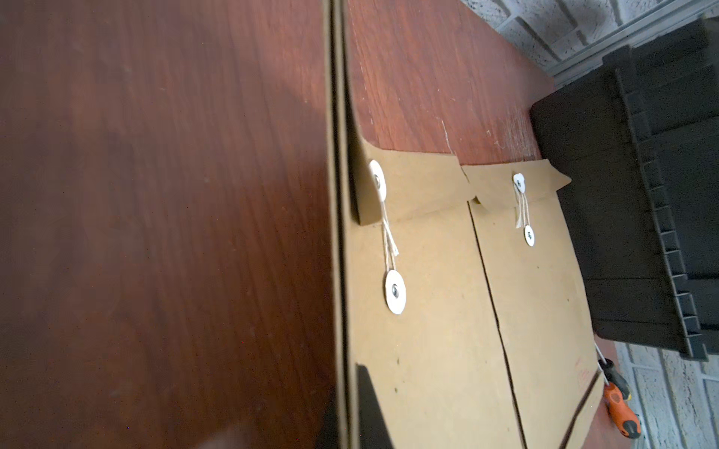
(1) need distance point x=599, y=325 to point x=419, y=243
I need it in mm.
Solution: 461
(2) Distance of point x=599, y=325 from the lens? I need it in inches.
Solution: 16.6
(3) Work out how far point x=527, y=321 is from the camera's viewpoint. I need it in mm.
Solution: 264
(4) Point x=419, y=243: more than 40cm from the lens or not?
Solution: No.
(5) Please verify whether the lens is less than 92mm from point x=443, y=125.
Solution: No.
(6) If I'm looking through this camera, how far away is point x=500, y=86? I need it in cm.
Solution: 33.4
